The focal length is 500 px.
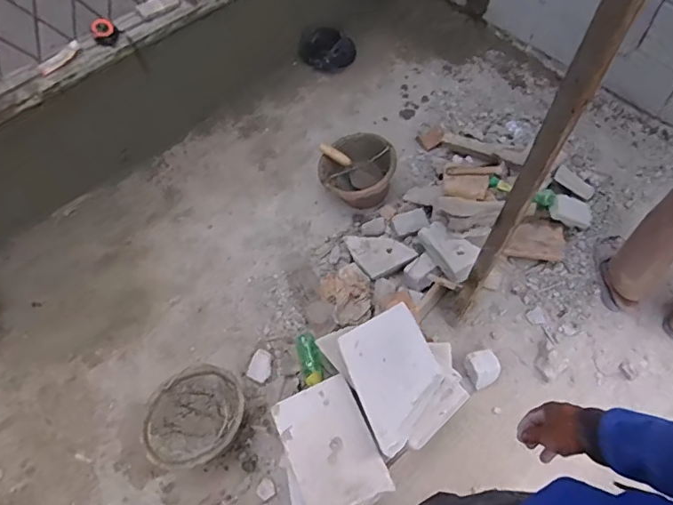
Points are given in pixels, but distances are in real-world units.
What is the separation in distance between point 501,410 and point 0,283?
1692 mm

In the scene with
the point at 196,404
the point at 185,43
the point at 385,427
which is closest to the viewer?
the point at 385,427

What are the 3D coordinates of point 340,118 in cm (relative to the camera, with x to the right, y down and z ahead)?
(1.8, -56.4, 209.8)

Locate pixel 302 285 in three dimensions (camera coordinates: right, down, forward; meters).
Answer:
(-0.108, 0.109, 1.642)

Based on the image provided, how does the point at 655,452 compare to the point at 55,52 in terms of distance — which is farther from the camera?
the point at 55,52

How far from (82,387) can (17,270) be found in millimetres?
541

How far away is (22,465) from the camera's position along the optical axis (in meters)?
1.462

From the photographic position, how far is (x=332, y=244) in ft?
5.627

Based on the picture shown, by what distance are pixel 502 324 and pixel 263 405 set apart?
0.782 m

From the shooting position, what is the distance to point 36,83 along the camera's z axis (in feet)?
5.331

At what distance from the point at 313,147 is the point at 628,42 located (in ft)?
4.378

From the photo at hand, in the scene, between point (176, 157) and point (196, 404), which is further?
point (176, 157)

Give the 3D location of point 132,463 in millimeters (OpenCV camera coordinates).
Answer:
(-567, 591, 1445)

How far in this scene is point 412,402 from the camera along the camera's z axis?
3.891 ft

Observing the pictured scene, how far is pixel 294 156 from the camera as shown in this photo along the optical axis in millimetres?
2020

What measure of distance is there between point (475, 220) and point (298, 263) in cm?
60.9

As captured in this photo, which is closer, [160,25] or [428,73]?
[160,25]

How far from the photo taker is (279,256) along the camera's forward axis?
5.690ft

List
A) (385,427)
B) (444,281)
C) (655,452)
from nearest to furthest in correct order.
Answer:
(655,452), (385,427), (444,281)

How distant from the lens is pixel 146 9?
175.0cm

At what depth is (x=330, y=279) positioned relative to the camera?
62.23 inches

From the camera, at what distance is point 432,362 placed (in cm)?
123.5

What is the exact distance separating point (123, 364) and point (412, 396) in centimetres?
92.0
